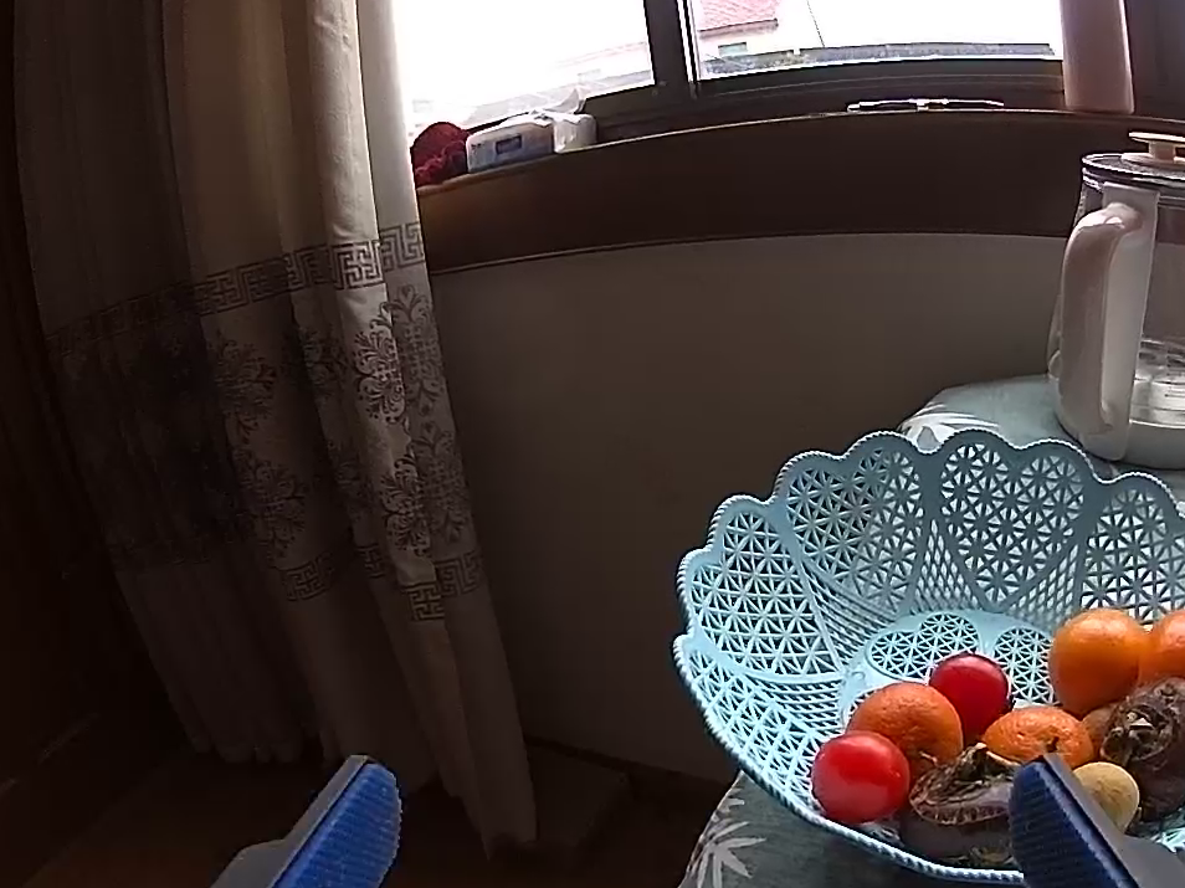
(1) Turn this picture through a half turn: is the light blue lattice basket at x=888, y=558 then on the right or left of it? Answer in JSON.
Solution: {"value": "left"}
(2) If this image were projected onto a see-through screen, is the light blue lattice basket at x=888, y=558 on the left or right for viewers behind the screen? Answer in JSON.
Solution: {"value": "left"}
